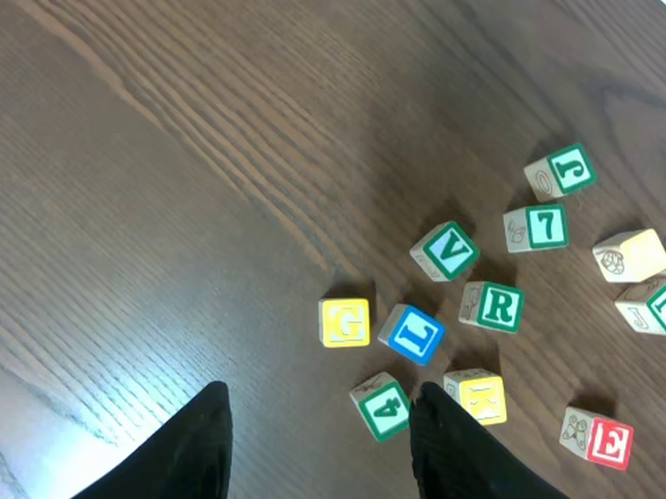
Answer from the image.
The straight-line distance between the gripper tips and the block near (x=630, y=254) is 311 millimeters.
The lateral correction needed for the yellow cube near (x=344, y=312) is to the right.
Depth-wise, along the approach, the yellow cube near (x=344, y=312) lies in front of the fingers by 173 millimeters.
